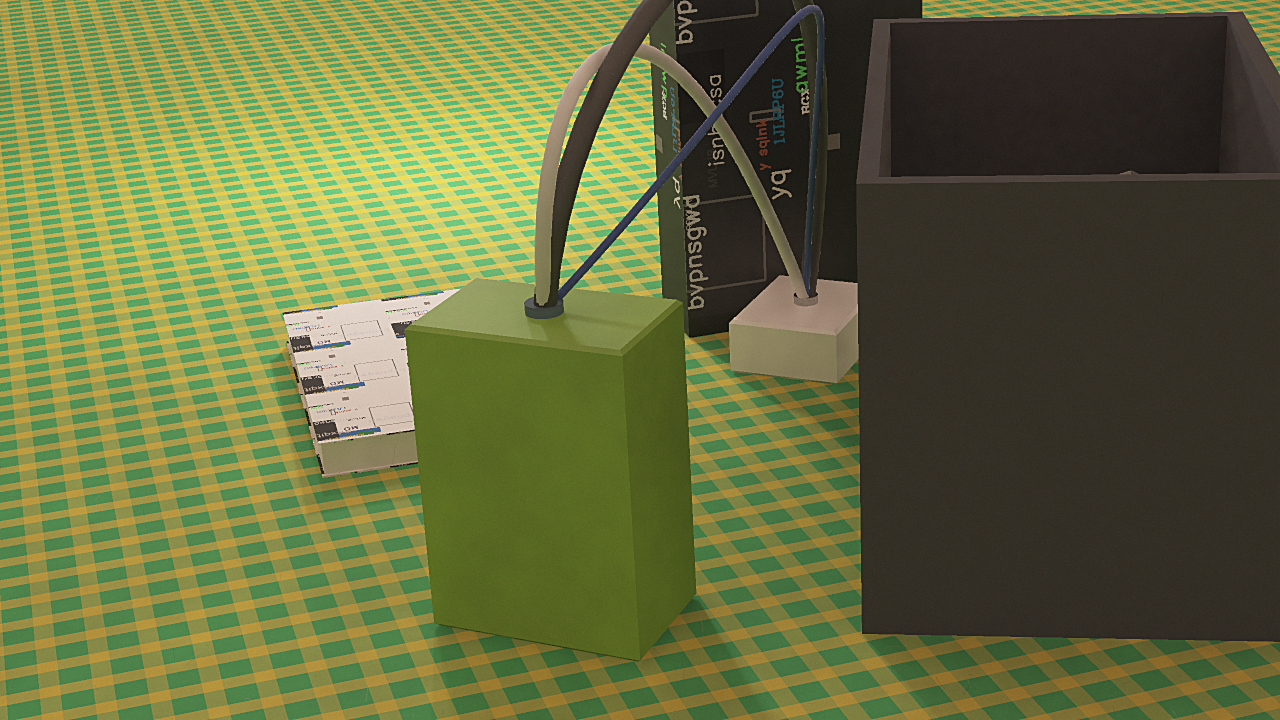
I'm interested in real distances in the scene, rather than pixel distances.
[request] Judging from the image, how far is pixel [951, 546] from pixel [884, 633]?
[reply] around 5.5 cm
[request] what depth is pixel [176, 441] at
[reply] around 122.9 cm
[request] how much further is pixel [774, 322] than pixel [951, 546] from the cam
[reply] around 30.2 cm
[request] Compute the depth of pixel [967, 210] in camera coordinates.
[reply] around 89.8 cm
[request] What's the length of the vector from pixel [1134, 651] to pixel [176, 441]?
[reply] around 57.2 cm
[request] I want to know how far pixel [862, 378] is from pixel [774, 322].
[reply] around 33.0 cm
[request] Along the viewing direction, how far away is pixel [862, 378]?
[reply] around 93.4 cm
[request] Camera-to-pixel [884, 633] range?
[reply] around 98.1 cm
